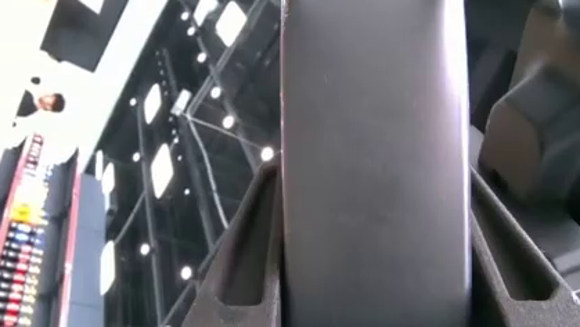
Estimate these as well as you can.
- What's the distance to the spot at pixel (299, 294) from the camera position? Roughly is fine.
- 8 centimeters
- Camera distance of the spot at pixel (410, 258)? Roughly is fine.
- 8 centimeters
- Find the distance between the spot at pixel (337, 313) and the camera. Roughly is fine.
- 8 centimeters
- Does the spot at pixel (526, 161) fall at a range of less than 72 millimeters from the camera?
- no
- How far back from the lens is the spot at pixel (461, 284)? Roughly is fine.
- 8 centimeters
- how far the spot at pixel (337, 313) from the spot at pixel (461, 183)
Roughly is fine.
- 3 centimeters
